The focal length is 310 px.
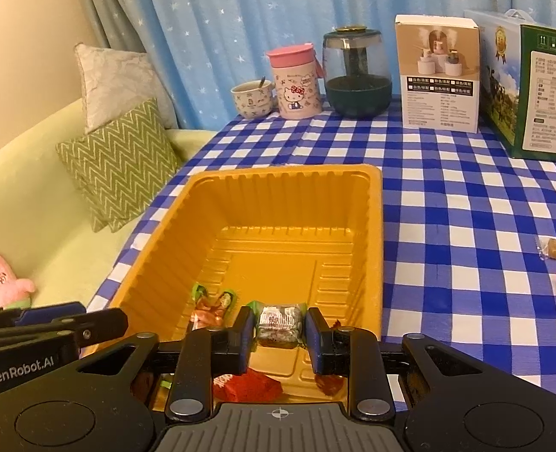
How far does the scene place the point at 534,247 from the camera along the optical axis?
0.256 m

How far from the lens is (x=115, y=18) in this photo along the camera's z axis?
3.593 ft

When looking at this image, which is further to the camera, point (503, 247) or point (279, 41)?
point (279, 41)

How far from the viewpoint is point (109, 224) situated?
1.072 metres

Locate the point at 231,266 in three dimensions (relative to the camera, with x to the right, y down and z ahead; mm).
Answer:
(-49, 43, 335)

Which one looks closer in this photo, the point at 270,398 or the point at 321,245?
the point at 270,398

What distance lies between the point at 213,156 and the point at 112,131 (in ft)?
2.274

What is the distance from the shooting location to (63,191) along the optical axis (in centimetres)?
103.5

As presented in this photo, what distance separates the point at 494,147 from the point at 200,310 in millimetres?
469

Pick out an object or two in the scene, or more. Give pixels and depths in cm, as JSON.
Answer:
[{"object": "orange tray", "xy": [374, 216], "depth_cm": 25.5}, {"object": "red packet", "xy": [248, 385], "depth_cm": 19.8}]

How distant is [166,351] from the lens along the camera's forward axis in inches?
3.27

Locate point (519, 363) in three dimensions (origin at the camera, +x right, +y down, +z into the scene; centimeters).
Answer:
(19.4, 10.8, 18.2)

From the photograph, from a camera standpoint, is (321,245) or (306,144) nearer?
(321,245)

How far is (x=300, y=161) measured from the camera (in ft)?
1.513

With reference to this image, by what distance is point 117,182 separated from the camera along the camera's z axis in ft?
3.400

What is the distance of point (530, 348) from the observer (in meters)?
0.188

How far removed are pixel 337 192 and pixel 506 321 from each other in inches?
8.21

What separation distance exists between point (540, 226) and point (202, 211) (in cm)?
39.3
